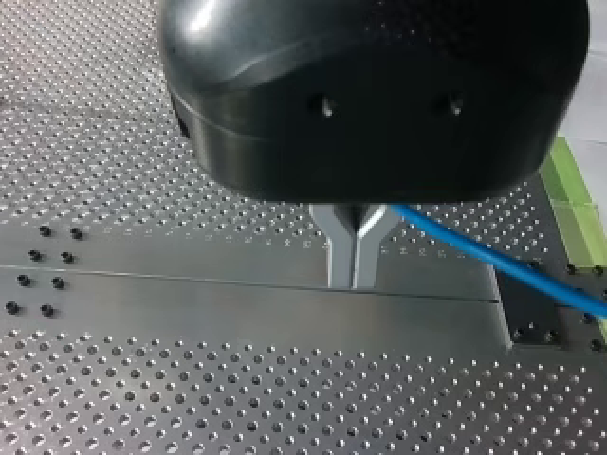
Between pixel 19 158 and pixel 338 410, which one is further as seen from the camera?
pixel 19 158

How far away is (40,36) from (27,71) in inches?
3.12

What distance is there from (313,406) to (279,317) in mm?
91

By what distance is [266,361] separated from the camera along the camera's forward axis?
0.495 meters

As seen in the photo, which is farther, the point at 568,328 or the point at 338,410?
the point at 568,328

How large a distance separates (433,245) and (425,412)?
0.186 m

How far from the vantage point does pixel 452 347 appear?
518mm

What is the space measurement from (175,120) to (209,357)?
0.323 m

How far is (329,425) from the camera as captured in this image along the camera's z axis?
46.0 cm

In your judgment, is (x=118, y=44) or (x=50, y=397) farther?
(x=118, y=44)

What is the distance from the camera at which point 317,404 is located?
1.546ft

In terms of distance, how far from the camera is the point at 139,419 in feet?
1.482

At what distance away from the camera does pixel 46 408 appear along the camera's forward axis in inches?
17.79

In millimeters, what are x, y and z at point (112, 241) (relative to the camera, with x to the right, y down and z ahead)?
(-187, 14, 569)

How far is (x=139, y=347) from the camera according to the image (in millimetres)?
494

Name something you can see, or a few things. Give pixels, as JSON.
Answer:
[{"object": "blue cable", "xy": [545, 285]}]

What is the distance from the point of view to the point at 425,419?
47.0 centimetres

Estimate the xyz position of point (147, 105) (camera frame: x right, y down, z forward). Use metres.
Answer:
(-0.192, -0.150, 0.715)
